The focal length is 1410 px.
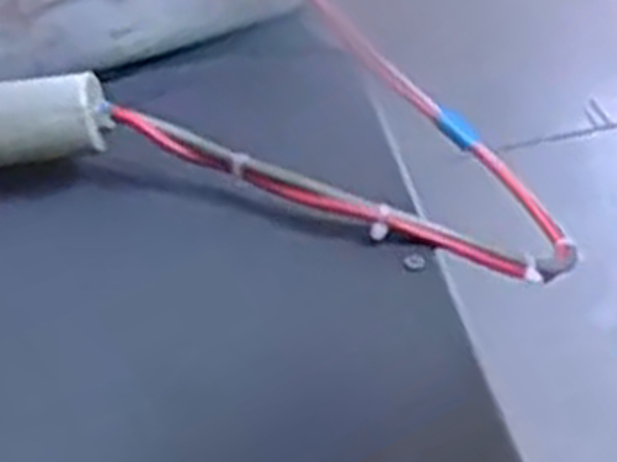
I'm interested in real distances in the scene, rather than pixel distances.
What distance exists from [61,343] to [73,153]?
7.8cm

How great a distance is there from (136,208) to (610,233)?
3.550 feet

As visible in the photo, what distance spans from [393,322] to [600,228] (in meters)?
1.107

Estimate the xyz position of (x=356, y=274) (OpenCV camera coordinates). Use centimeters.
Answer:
(1.7, 1.5, 48.5)

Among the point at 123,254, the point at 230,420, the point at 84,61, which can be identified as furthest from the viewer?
the point at 84,61

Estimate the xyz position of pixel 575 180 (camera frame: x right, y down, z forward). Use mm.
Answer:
(305, -58, 1596)

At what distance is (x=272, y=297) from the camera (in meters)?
0.487

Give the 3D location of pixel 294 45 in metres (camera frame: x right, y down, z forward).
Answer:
(-0.006, -0.079, 0.602)

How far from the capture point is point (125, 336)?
1.562 feet

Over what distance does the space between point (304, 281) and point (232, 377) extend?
0.049 metres

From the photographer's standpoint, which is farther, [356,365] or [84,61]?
[84,61]

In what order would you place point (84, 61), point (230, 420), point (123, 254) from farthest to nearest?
point (84, 61), point (123, 254), point (230, 420)

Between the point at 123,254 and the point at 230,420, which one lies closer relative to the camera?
the point at 230,420

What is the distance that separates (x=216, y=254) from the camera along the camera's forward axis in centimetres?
50.6

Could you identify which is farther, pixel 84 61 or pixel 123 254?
pixel 84 61

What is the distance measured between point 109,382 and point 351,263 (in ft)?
0.301

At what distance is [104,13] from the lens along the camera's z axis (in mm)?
565

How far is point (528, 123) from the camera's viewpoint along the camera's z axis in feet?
5.590

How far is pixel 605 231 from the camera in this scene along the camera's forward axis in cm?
153.0

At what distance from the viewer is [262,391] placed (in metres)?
0.452

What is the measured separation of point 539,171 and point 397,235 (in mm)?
1153

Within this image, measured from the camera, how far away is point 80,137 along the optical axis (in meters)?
0.513

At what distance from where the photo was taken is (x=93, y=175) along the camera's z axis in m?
0.522
